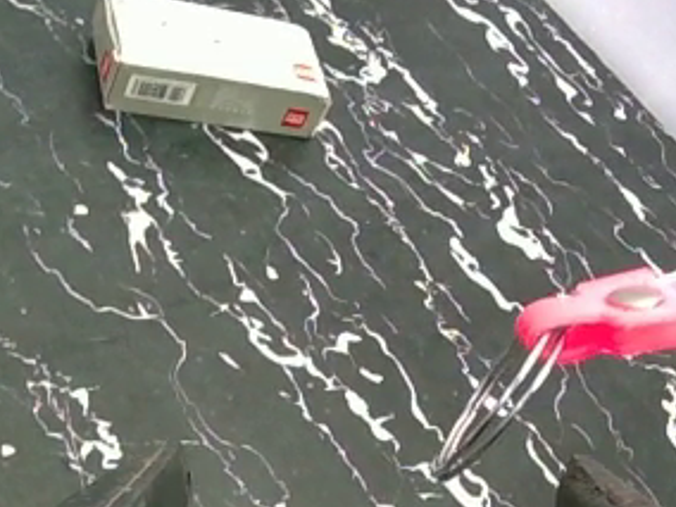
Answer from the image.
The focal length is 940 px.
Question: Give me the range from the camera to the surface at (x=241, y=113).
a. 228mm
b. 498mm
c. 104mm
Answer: b

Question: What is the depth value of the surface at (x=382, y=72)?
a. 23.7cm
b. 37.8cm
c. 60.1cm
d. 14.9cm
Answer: c

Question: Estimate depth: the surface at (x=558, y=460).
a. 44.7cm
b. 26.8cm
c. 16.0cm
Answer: a

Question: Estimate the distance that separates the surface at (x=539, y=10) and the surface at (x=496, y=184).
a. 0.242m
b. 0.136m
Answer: a

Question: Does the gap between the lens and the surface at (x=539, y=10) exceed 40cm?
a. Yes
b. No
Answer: a

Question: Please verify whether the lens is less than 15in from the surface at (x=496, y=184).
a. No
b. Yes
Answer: a

